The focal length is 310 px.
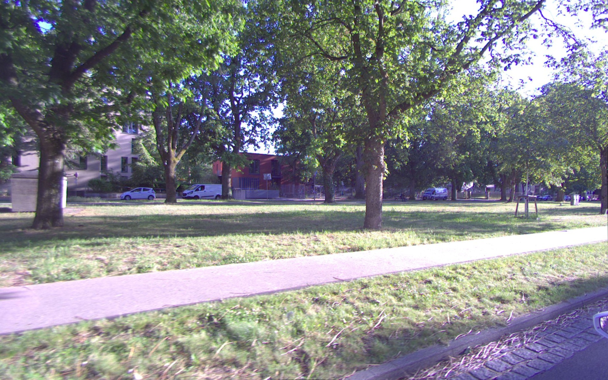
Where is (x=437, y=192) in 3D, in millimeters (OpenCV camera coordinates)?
(26432, 15, 63013)

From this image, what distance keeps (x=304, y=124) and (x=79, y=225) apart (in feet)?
21.8

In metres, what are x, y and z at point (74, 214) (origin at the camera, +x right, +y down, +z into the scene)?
(-8.56, 0.79, 11.52)

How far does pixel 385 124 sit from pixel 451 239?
358 cm

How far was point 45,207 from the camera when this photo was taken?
26.2 ft

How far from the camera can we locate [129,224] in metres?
9.27

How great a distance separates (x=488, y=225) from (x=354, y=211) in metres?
6.82

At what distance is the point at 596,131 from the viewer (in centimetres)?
1878

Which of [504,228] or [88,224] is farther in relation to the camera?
[504,228]

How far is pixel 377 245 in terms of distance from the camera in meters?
7.54

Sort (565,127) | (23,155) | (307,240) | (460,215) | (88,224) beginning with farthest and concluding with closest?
(23,155) → (565,127) → (460,215) → (88,224) → (307,240)

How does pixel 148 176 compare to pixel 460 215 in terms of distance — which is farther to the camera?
pixel 148 176

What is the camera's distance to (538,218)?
14.8 m

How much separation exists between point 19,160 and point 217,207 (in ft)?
124

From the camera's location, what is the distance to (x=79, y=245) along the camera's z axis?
605cm

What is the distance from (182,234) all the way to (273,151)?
52.7m

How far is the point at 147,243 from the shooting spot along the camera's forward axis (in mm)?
6506

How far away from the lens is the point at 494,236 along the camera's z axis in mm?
9615

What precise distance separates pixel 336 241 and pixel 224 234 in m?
2.88

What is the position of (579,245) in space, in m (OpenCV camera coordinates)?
(7.46, 1.40, 8.53)

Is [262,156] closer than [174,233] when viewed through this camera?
No

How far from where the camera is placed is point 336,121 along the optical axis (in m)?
9.70

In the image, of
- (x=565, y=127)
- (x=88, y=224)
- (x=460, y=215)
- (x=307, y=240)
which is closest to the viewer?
(x=307, y=240)
